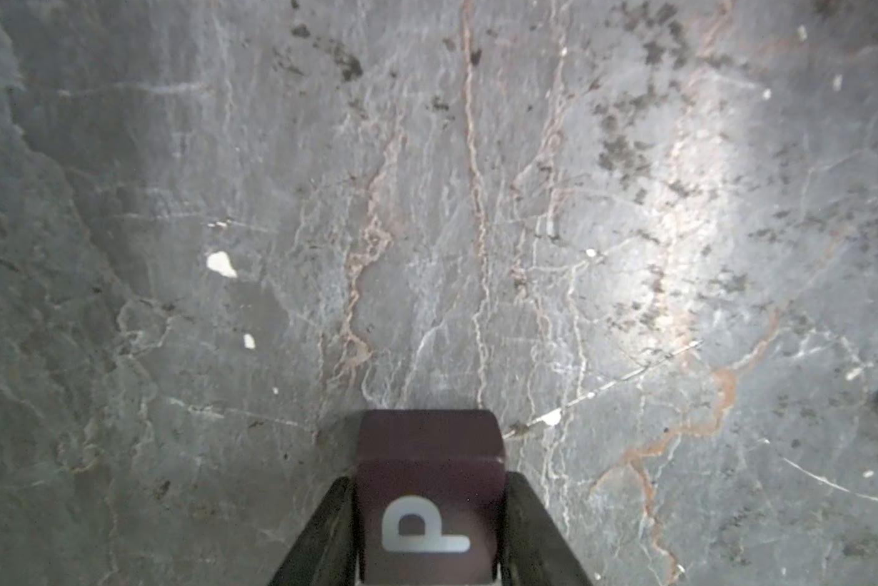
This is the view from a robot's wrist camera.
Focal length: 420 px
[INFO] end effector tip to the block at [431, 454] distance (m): 0.021
